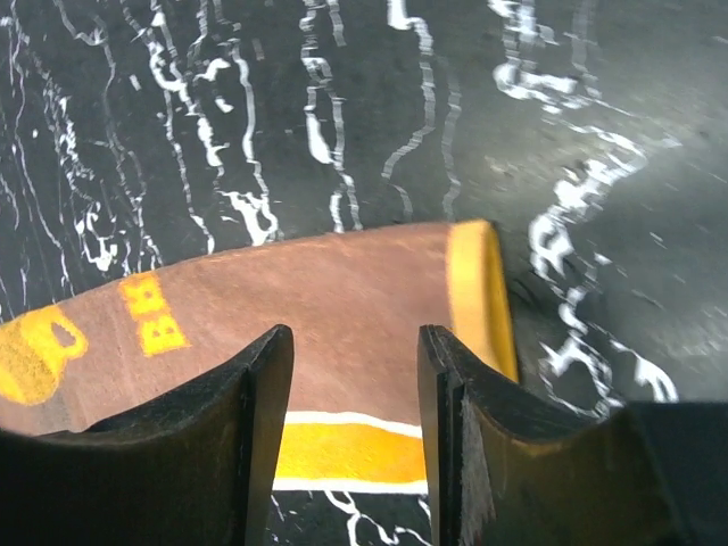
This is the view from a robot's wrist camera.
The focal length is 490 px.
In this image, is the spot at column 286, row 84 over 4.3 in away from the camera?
yes
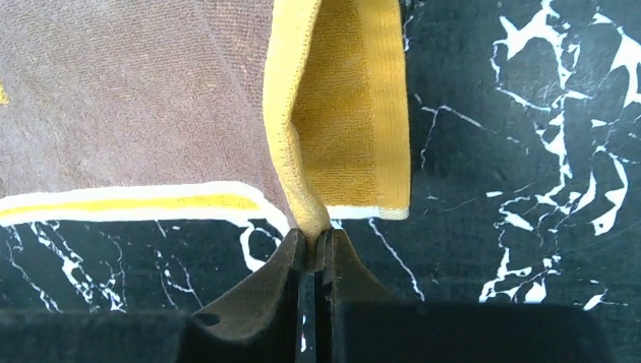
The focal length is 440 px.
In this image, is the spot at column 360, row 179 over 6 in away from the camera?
yes
